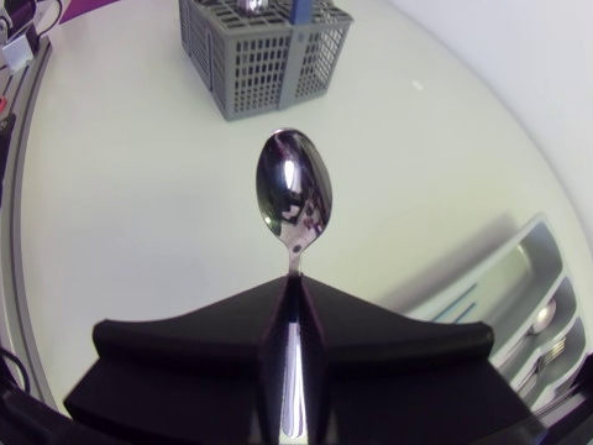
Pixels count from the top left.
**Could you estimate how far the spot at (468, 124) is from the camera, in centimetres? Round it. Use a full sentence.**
The camera sees the spot at (468, 124) at a depth of 40 centimetres.

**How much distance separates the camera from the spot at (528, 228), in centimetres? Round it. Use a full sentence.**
From the viewpoint of this photo, the spot at (528, 228) is 25 centimetres away.

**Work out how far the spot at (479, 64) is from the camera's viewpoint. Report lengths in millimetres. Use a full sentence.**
The spot at (479, 64) appears at a camera distance of 489 millimetres.

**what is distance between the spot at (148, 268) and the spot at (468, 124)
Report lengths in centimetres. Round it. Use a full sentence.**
The vector from the spot at (148, 268) to the spot at (468, 124) has a length of 50 centimetres.

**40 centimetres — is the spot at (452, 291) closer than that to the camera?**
Yep

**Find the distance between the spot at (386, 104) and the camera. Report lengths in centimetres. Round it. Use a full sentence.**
Looking through the camera, the spot at (386, 104) is about 37 centimetres away.

